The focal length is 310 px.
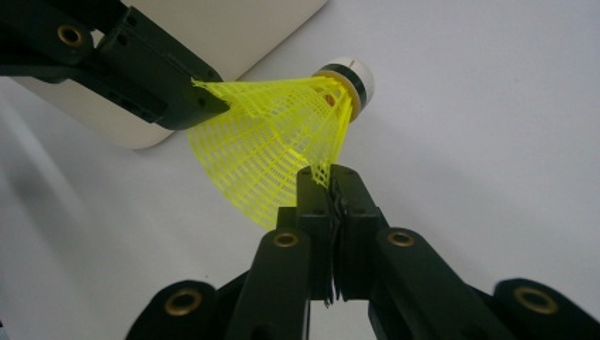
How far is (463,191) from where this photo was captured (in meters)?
0.207

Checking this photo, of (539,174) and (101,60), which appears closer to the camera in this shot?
(101,60)

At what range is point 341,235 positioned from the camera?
0.077 metres

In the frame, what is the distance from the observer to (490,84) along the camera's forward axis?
23.7 cm

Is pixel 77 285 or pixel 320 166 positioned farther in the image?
pixel 77 285

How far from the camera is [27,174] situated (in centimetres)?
25.0

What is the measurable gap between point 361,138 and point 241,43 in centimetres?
11.5

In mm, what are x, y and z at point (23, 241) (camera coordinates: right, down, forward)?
(-205, 53, 227)

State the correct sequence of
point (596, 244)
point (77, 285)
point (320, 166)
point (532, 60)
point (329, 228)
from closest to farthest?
point (329, 228) → point (320, 166) → point (596, 244) → point (77, 285) → point (532, 60)

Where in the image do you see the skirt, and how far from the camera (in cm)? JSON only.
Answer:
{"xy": [276, 133], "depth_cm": 10.0}

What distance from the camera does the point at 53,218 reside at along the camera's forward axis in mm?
232

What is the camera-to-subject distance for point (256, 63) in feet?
0.863

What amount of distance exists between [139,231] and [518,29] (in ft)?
1.120

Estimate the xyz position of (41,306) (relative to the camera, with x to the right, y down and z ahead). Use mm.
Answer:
(-175, 93, 207)

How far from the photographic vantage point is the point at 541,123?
22.0 centimetres

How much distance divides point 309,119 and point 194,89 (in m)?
0.037

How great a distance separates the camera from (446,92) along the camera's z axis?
0.238 m

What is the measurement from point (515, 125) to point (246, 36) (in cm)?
20.8
